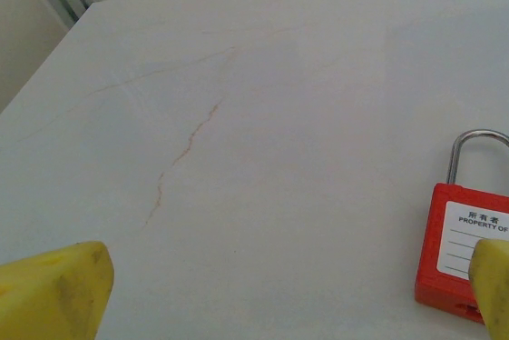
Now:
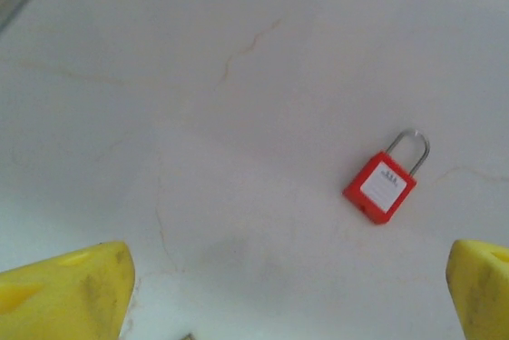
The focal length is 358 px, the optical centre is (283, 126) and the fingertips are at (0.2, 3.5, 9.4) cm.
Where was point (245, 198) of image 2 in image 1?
out of view
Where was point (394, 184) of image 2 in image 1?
[497, 228]
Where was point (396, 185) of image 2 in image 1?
[505, 228]
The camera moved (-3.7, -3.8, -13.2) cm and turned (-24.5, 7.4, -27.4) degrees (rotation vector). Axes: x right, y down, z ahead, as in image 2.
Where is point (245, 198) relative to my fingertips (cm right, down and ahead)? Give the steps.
Same point in image 1: out of view, so can't triangulate
Depth ~ 28.0 cm
Right of the camera = (x - centre x) * depth / focal length = (245 - 283) * 28.0 / 358 = -3.0 cm
Down from the camera = (y - centre y) * depth / focal length = (198 - 126) * 28.0 / 358 = 5.6 cm
From the fingertips = (right, down, depth) - fingertips = (-3.0, 5.6, 28.0) - (0.2, 3.5, 9.4) = (-3.2, 2.1, 18.6) cm
Would the fingertips close on that exact spot? no
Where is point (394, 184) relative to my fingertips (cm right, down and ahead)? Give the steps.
Same point in image 1: (497, 228)
Lens distortion: small
With the camera's turn undone = (497, 228) rotated by (24.5, -7.4, 27.4) degrees = (400, 142)
Parallax in y = 142 - 184 = -42 px
Pixels from centre = 142 - 126 = 16 px
Depth = (focal length * move down - pixels from centre * move ahead) / parallax = (358 * (-3.8) - 16 * (-13.2)) / (-42) = (-1360.4 - (-211.2)) / (-42) = -1149.2 / (-42) = 27.4 cm
Right of the camera = (x - centre x) * depth / focal length = (394 - 283) * 27.4 / 358 = 8.5 cm
Down from the camera = (y - centre y) * depth / focal length = (184 - 126) * 27.4 / 358 = 4.4 cm
From the fingertips = (right, down, depth) - fingertips = (8.5, 4.4, 27.4) - (0.2, 3.5, 9.4) = (8.3, 0.9, 18.0) cm
Would the fingertips close on that exact spot? no
